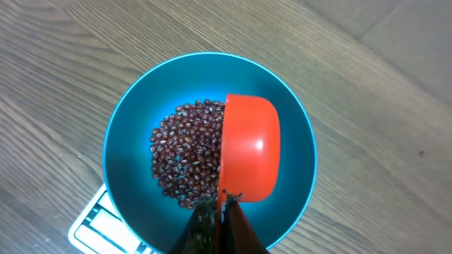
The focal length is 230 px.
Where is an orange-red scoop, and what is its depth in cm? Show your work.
Pixel: (248, 147)
Edges: (246, 202), (254, 96)
Size in pixels = sqrt((254 - 246)^2 + (202 - 96)^2) = 106 px
Real size ≈ 5.7 cm
Distance from the camera = focal length * real size / size in pixels = 230 * 5.7 / 106 = 12.4 cm
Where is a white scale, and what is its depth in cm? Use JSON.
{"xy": [95, 225], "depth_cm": 22.6}
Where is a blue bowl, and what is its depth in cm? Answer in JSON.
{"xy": [127, 127], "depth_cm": 19.0}
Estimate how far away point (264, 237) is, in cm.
17.5
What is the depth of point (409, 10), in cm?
38.7
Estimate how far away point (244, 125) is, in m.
0.12
